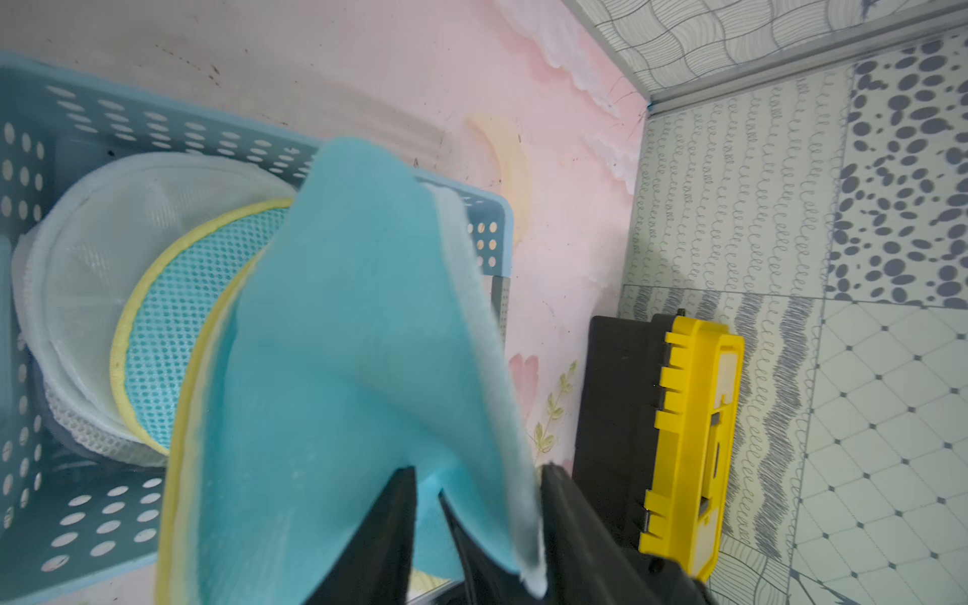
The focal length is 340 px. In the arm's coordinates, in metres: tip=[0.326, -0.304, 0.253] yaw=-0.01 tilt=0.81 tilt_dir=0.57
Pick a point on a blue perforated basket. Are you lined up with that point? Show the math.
Blue perforated basket: pixel (78, 509)
Going straight down, the gripper lands at: (478, 487)
Offset right in the image: about -0.106 m
Offset up in the image: about -0.063 m
Image right, in the arm's axes = (cos(yaw), sin(yaw)) = (cos(-0.01), sin(-0.01)) = (1.000, -0.010)
Image up, in the arm's axes = (-sin(yaw), cos(yaw)) = (0.010, 1.000)
Move = offset right * image right + offset up * image up = -0.106 * (1.000, -0.010) + (-0.063) * (0.010, 1.000) = (-0.107, -0.062) m
New position = tip + move = (0.326, -0.304) + (-0.107, -0.062) = (0.219, -0.366) m
Length of the move = sqrt((-0.107)^2 + (-0.062)^2) = 0.124 m
Lined up (within 0.02 m)? 0.124 >= 0.02, so no
